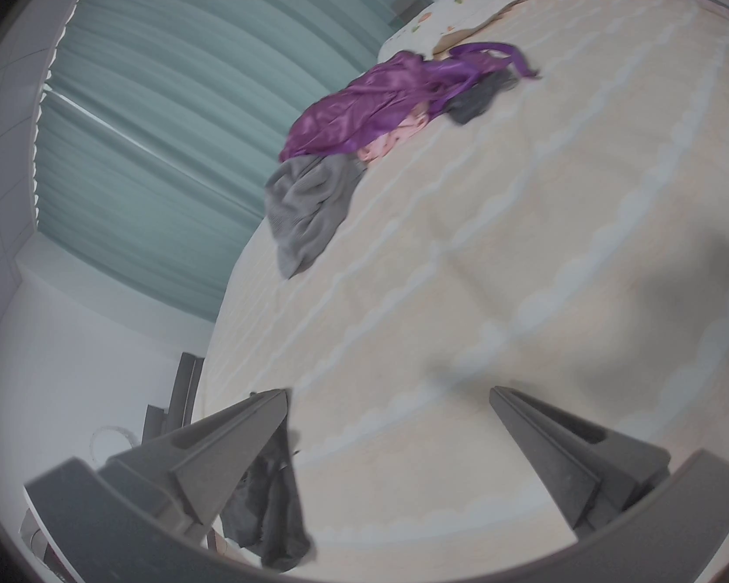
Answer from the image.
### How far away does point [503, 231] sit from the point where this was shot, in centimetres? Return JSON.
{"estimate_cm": 12.8}

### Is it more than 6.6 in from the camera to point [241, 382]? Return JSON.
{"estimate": true}

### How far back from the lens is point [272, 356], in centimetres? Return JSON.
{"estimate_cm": 33.6}

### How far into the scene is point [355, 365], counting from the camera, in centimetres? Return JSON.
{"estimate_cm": 18.9}

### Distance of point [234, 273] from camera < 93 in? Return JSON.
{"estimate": true}

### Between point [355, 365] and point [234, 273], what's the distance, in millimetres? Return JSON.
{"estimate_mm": 1348}

